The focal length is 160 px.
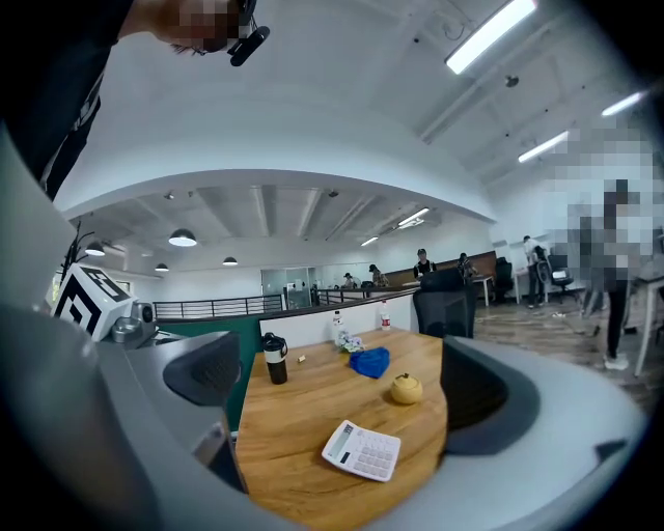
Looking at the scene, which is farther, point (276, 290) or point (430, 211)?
point (276, 290)

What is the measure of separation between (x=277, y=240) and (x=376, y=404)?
20.739ft

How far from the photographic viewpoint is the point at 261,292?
5.65 m

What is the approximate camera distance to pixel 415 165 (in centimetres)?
179.5

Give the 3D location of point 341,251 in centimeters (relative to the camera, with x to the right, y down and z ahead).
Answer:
(37.5, -47.6, 674.3)

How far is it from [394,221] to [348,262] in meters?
2.66

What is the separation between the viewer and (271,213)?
14.988 ft

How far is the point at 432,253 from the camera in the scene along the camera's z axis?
179.24 inches

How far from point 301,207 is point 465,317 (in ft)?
15.22

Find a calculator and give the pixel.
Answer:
[362,451]

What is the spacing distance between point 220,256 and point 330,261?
14.624ft

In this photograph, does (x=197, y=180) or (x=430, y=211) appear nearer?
(x=197, y=180)

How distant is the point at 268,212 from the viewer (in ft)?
14.70

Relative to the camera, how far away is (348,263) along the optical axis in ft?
22.21

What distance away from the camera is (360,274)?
6824 millimetres

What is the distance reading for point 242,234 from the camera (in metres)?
5.45

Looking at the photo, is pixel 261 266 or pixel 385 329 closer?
pixel 385 329

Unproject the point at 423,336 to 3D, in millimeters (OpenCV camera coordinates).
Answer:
(550, 451, 821)
